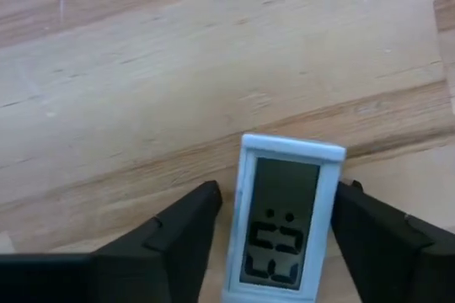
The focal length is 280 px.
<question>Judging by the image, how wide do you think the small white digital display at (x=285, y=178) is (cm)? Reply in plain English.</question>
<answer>The small white digital display at (x=285, y=178) measures 2.2 cm across.</answer>
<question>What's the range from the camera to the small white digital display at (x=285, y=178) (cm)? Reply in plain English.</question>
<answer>The depth of the small white digital display at (x=285, y=178) is 9.8 cm.</answer>
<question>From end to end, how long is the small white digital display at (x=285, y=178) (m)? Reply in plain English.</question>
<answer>The real-world length of the small white digital display at (x=285, y=178) comes to approximately 0.047 m.</answer>
